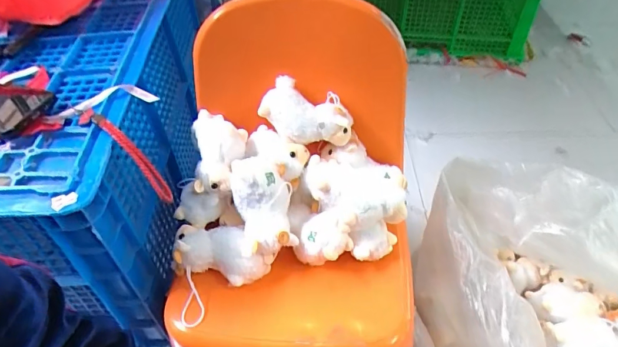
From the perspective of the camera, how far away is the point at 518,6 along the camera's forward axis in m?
1.37

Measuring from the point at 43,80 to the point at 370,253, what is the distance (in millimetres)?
490

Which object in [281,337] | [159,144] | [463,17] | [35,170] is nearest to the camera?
[35,170]

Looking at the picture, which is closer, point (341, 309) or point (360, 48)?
point (341, 309)

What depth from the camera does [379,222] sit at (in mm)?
570

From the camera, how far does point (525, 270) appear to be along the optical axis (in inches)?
31.79

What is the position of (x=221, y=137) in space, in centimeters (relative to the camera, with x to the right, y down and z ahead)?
(-11.7, -4.7, 56.8)

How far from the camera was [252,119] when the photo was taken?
87.6cm

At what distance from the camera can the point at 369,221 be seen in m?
0.56

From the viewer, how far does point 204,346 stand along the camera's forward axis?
525 mm

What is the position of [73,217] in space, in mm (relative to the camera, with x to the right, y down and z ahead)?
(-233, 43, 423)

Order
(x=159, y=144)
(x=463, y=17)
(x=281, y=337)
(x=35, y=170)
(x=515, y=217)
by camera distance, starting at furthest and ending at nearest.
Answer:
1. (x=463, y=17)
2. (x=515, y=217)
3. (x=159, y=144)
4. (x=281, y=337)
5. (x=35, y=170)

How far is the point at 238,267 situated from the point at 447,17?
1.23 metres

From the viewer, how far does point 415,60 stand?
1.53m

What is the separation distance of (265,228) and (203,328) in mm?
147

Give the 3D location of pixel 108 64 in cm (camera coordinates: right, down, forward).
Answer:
(-26.2, -14.2, 55.9)

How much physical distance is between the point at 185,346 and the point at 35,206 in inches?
9.47

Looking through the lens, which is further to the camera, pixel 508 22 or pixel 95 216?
pixel 508 22

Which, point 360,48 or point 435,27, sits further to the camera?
point 435,27

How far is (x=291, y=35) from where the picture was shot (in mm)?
593

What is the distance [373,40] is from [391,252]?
0.30 meters

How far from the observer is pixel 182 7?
30.50 inches

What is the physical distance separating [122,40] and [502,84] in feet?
3.85
